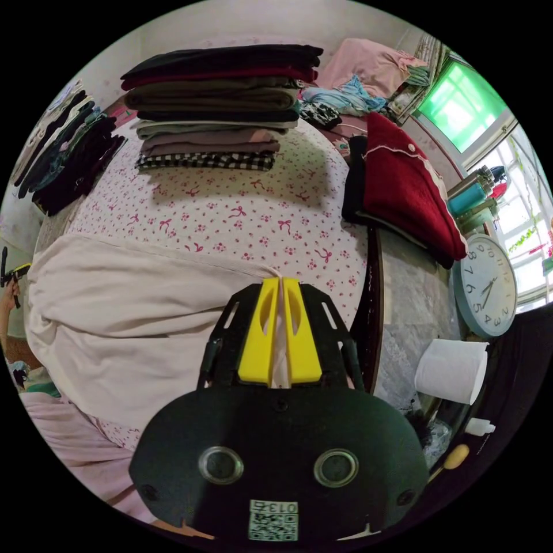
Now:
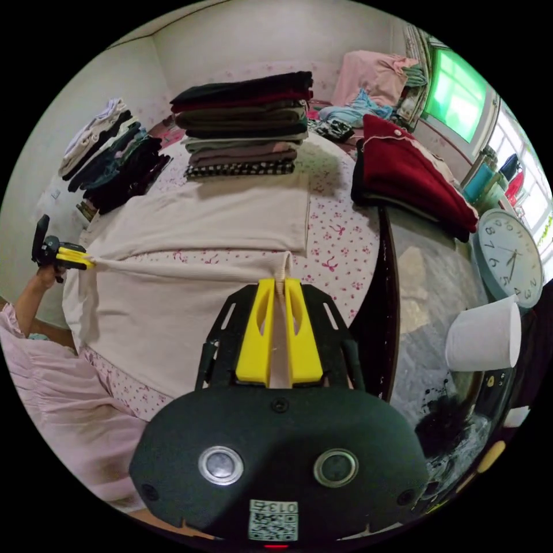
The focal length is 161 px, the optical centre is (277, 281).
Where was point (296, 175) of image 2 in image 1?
[275, 173]
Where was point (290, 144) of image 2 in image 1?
[273, 133]
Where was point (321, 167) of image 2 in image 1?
[306, 164]
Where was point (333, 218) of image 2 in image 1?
[319, 238]
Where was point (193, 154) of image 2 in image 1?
[146, 141]
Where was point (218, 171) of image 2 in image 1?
[177, 162]
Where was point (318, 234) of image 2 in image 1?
[301, 261]
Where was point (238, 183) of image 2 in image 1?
[201, 178]
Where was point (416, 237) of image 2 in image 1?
[403, 266]
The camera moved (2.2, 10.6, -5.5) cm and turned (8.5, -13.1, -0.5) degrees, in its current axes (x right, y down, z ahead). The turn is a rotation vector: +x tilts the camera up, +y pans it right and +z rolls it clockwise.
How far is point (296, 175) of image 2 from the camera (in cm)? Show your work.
In image 1: (275, 173)
Lens distortion: too large to triangulate
Estimated depth ~ 40.6 cm
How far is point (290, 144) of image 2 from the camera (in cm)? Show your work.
In image 1: (273, 133)
Lens distortion: too large to triangulate
Estimated depth ~ 34.4 cm
